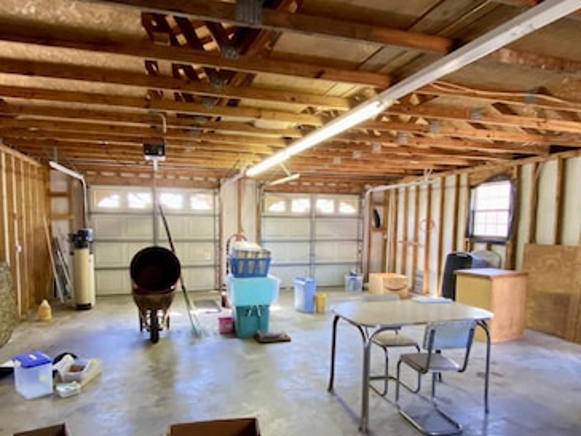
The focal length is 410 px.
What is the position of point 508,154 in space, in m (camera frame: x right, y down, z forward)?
(3.66, -1.03, 7.03)

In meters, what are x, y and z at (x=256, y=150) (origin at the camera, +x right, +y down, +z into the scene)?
(-0.52, -0.98, 6.41)

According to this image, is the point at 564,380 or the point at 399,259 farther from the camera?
the point at 399,259

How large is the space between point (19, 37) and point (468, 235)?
7536 mm

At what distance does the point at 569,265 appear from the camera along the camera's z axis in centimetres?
583

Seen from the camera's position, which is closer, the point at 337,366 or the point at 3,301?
the point at 337,366

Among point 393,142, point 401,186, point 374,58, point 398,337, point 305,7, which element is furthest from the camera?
point 401,186

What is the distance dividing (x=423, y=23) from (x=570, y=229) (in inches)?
200

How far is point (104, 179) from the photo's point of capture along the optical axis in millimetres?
8936

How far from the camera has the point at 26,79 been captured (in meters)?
3.50

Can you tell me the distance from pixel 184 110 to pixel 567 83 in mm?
3437

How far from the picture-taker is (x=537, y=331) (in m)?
6.05

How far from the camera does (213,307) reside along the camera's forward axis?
7.61 metres

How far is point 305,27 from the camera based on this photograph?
229cm

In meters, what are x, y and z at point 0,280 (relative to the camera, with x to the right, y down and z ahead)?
(-3.83, 0.85, 5.40)

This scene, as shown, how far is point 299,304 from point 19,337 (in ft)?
14.5

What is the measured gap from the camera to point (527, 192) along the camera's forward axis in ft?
22.4

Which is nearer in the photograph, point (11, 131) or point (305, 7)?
point (305, 7)

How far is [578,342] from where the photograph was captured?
547 cm

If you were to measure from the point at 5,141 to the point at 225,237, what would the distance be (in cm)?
471

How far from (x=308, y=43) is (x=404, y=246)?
7907 mm

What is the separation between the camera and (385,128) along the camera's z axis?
4724mm

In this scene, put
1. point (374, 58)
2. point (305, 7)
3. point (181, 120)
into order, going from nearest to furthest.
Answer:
point (305, 7) < point (374, 58) < point (181, 120)
